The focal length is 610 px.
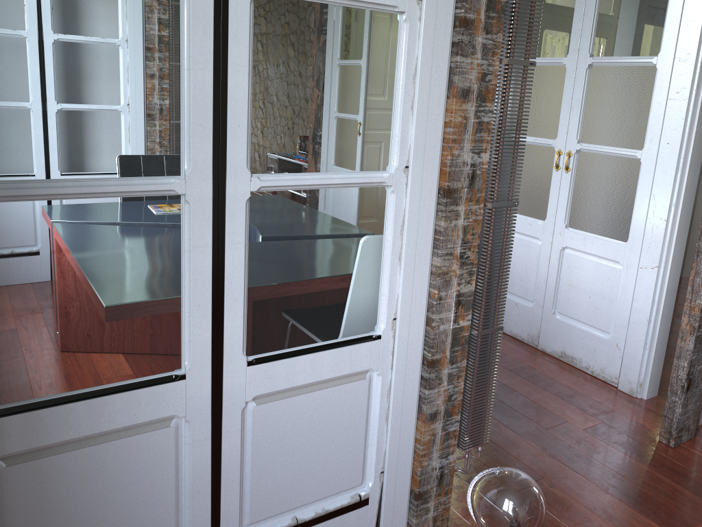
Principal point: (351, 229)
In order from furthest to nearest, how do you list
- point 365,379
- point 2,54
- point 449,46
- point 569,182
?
1. point 569,182
2. point 365,379
3. point 449,46
4. point 2,54

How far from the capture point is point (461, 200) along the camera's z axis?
5.59 feet

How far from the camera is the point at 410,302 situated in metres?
1.70

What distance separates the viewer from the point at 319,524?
1.72 m

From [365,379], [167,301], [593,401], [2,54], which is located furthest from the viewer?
[593,401]

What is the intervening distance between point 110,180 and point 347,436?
97cm

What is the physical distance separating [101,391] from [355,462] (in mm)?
783

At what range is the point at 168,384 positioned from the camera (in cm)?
137

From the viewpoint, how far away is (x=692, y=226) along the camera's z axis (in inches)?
199

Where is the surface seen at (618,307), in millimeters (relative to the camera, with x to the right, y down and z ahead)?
(1332, 390, 3027)

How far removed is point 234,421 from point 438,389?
0.64 meters

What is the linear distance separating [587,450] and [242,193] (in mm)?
1933

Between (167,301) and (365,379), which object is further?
(365,379)

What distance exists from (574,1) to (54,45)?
2.76 m

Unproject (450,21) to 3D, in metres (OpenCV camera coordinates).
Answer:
(0.25, -0.53, 1.56)

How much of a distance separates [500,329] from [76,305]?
1221mm

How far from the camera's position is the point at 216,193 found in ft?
4.38

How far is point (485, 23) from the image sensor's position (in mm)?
1608

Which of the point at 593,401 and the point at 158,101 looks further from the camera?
the point at 593,401

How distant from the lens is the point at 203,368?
4.63 feet

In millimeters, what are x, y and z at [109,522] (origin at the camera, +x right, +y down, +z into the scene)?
(-551, 667, 1384)

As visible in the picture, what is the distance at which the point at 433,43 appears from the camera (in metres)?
1.55

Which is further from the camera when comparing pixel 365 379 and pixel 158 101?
pixel 365 379
